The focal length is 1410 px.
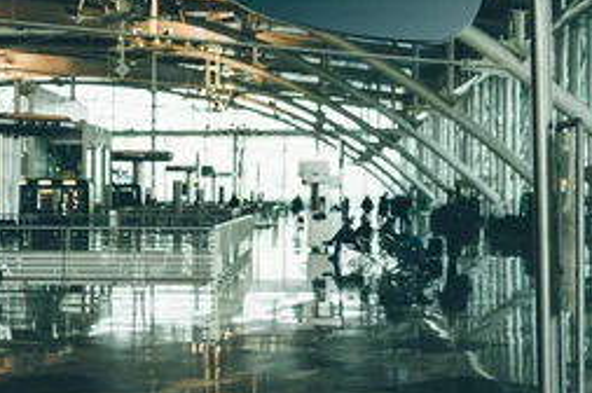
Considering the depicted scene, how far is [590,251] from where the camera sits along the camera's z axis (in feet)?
127

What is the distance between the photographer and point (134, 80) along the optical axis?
3113 inches

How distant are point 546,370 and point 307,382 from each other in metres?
7.14

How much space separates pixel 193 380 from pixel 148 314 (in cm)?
691

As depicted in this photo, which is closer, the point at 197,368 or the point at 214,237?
the point at 197,368

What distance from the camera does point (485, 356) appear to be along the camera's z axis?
14.6m

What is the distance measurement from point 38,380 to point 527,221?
32367 millimetres

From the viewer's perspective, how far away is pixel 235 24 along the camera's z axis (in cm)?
5699

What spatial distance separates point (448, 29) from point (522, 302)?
62.0 ft

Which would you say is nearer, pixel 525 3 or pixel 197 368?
pixel 525 3

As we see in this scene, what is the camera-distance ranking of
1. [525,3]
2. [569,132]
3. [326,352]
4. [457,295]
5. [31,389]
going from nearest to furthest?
[525,3] < [569,132] < [31,389] < [326,352] < [457,295]

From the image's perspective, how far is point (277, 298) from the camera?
22.8 meters

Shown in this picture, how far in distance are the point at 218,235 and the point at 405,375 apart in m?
14.5

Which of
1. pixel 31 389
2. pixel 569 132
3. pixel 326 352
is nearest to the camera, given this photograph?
pixel 569 132

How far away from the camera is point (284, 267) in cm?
3250

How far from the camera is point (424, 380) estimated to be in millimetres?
12721

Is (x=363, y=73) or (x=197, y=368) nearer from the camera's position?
(x=197, y=368)

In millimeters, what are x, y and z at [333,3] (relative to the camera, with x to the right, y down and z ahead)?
(93, -479, 3482)

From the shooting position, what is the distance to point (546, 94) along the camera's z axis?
4.99 meters

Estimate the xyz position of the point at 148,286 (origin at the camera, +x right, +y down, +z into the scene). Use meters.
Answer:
(-2.70, 1.65, 25.77)

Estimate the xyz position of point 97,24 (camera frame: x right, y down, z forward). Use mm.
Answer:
(-6723, -5812, 47151)

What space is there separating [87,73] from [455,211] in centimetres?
4790

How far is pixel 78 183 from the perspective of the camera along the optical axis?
147 ft
